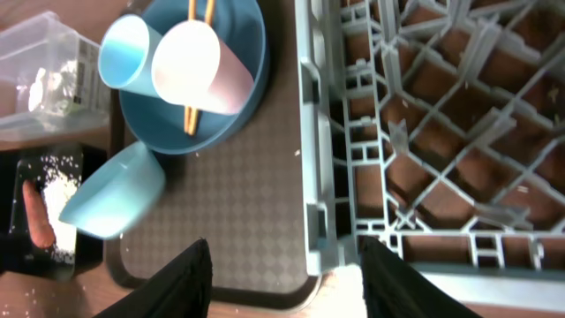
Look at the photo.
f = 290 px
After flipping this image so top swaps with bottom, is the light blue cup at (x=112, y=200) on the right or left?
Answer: Left
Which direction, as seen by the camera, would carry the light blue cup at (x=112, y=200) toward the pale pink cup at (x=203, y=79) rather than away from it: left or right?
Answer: Right
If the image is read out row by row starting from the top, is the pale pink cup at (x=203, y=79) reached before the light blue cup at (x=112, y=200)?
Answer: Yes
